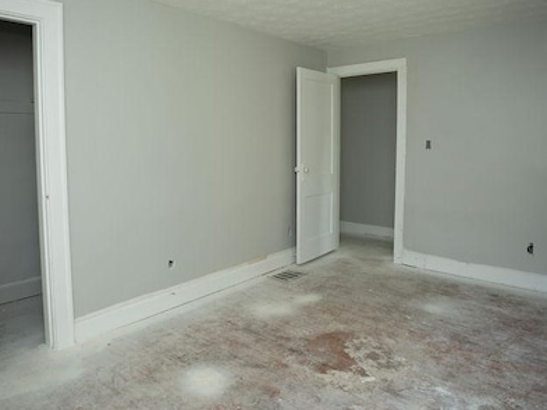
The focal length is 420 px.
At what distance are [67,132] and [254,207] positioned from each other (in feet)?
6.82

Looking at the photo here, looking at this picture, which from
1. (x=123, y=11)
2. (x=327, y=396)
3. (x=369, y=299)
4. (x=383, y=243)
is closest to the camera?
(x=327, y=396)

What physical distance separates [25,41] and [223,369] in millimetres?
3268

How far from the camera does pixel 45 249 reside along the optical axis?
2790mm

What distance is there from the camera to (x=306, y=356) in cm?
287

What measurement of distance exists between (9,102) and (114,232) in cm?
165

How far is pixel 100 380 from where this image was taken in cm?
255

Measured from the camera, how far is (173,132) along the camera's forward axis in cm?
347

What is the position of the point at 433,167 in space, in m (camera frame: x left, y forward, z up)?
(-1.71, 4.61, 0.42)

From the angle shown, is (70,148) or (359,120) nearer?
(70,148)

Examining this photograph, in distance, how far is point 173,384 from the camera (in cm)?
253

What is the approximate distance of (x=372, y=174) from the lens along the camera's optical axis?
254 inches

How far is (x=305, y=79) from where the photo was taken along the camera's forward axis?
4518 millimetres

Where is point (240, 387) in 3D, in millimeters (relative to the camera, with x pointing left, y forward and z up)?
(199, 2516, -1040)

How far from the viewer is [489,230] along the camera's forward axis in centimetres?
436

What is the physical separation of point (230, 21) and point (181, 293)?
8.24 ft

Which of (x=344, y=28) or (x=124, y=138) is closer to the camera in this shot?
(x=124, y=138)

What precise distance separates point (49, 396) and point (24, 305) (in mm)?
1603

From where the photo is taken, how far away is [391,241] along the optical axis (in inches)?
240

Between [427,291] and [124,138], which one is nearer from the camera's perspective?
[124,138]

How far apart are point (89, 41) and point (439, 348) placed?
322 cm

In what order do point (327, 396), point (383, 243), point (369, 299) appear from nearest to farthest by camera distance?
point (327, 396)
point (369, 299)
point (383, 243)

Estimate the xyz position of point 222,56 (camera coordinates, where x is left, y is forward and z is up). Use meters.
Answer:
(0.48, 3.80, 1.39)
